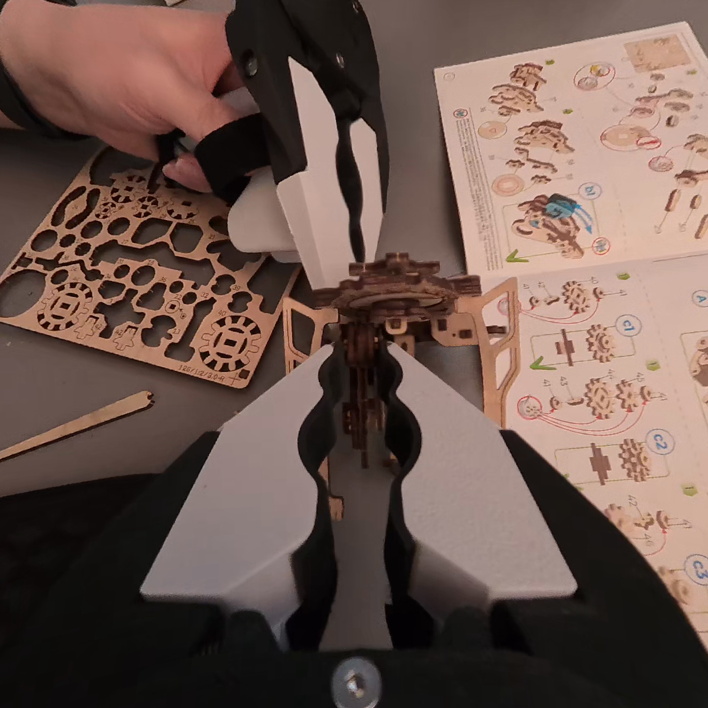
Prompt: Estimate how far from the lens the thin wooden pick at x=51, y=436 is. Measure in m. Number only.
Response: 0.20

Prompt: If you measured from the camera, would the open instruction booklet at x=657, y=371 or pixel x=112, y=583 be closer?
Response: pixel x=112, y=583

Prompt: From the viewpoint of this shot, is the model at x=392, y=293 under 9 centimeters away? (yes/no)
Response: No

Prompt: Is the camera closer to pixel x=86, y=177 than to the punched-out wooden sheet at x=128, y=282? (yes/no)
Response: No

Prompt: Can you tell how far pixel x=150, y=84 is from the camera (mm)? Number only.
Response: 194

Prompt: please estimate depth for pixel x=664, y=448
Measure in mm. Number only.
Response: 160

